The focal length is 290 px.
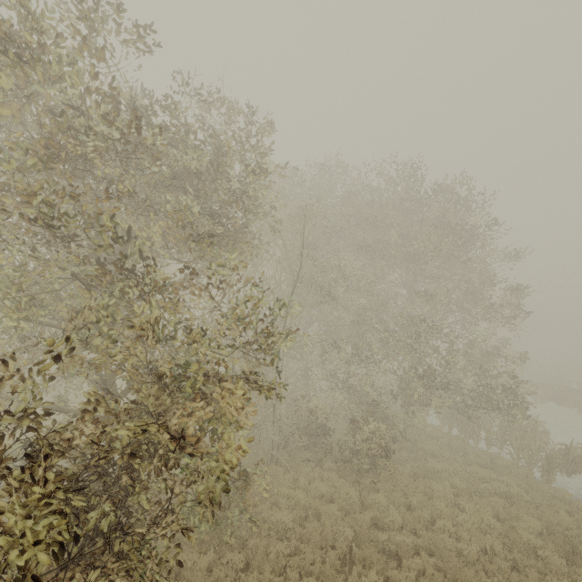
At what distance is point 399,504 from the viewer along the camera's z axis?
33.1ft

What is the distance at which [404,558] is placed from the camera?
827 centimetres

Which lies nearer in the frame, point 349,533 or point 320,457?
point 349,533

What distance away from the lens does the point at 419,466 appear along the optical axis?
12.7 m

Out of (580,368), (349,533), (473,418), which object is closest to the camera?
(349,533)

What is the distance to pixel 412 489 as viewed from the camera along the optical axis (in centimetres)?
1109

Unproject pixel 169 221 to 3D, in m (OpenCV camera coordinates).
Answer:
(-3.07, -1.76, 7.36)

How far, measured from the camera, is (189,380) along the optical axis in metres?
4.51

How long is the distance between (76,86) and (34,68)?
19.0 inches

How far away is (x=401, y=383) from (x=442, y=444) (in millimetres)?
4171

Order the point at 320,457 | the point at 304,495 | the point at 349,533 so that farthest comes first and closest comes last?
the point at 320,457, the point at 304,495, the point at 349,533

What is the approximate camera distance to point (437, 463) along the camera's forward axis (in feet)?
42.9

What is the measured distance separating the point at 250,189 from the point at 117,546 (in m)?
6.74

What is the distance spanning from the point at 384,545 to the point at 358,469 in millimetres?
3744

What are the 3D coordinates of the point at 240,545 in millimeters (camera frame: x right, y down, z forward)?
(-1448, 7295, 8352)

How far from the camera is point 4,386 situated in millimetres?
3404

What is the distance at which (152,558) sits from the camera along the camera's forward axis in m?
4.34

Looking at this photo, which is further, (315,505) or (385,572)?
(315,505)

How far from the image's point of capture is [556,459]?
13.1 metres

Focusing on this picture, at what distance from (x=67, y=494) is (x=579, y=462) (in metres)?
20.5

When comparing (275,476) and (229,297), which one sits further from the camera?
(275,476)

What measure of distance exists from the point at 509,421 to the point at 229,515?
14.0m
